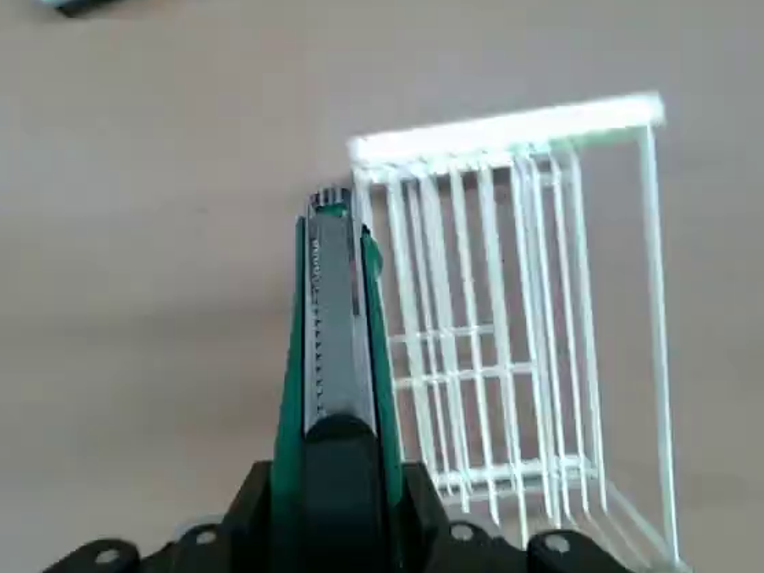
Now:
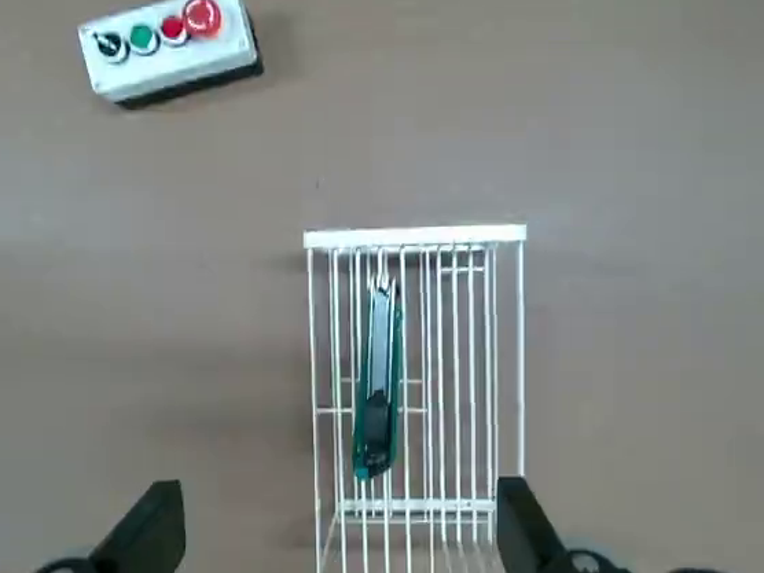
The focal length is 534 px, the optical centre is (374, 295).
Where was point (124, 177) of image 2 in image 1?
[76, 105]
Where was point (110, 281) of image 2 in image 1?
[79, 242]
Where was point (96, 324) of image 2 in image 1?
[70, 300]
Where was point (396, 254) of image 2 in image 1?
[441, 171]
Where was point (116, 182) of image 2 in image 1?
[66, 112]
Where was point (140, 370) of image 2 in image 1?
[134, 350]
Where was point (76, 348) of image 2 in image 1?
[48, 332]
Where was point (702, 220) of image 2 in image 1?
out of view
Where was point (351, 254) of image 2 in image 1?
[384, 177]
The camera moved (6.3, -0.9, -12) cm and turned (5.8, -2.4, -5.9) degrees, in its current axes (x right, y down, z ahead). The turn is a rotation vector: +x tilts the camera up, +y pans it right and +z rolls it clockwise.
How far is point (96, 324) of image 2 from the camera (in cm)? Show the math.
In image 1: (70, 300)
Lens distortion: small
Without the rotation = (70, 300) rotated by (-5.8, 2.4, 5.9) degrees = (96, 324)
Disparity in x = 96 - 96 = 0 px, too small to triangulate
Depth by eye ~ 61.9 cm
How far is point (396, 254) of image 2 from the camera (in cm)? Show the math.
In image 1: (441, 171)
Lens distortion: small
Without the rotation = (441, 171) rotated by (-5.8, 2.4, 5.9) degrees = (472, 235)
Disparity in x = 472 - 396 = 76 px
Pixels from centre = 472 - 374 = 98 px
Depth = (focal length * move right - pixels from centre * move ahead) / disparity = (534 * 6.3 - 98 * (-12)) / 76 = (3364.2 - (-1176)) / 76 = 4540.2 / 76 = 59.7 cm
